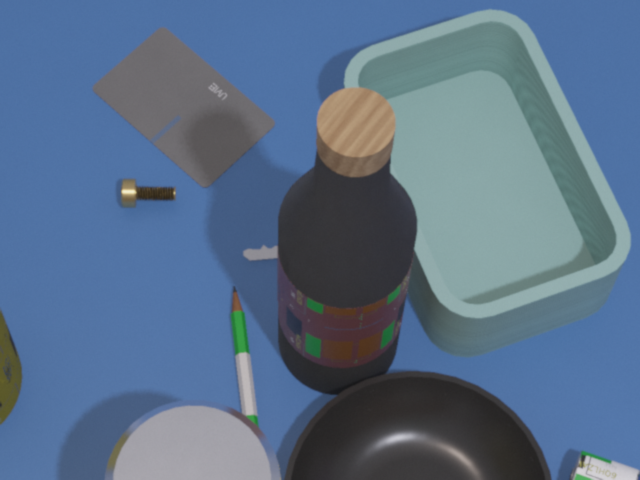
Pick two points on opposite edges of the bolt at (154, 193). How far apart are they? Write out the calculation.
Actual size ≈ 2.7 cm
Edge pixels: (121, 193), (175, 193)
Size in the image = 175 - 121 = 54 px
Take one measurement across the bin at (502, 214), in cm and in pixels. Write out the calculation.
Actual size ≈ 16.4 cm
Edge pixels: (439, 24), (542, 332)
Size in the image = √((542 - 439)² + (332 - 24)²) = 325 px
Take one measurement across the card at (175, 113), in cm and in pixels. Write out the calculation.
Actual size ≈ 5.4 cm
Edge pixels: (151, 142), (214, 70)
Size in the image = √((214 - 151)² + (142 - 70)²) = 96 px
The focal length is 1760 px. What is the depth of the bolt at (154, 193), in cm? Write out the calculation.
Depth = focal length · actual size / size in the image = 1760 · 2.7 / 54 = 88.0 cm
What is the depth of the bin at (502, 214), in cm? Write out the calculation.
Depth = focal length · actual size / size in the image = 1760 · 16.4 / 325 = 88.8 cm
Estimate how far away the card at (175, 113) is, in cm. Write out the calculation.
Depth = focal length · actual size / size in the image = 1760 · 5.4 / 96 = 99.0 cm
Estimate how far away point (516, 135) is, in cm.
92.4
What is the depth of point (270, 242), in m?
0.899
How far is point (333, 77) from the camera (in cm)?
93.9
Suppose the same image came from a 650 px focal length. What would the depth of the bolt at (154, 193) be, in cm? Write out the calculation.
Depth = focal length · actual size / size in the image = 650 · 2.7 / 54 = 32.5 cm
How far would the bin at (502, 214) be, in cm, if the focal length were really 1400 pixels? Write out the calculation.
Depth = focal length · actual size / size in the image = 1400 · 16.4 / 325 = 70.6 cm
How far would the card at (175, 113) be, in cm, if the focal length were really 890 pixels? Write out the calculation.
Depth = focal length · actual size / size in the image = 890 · 5.4 / 96 = 50.1 cm
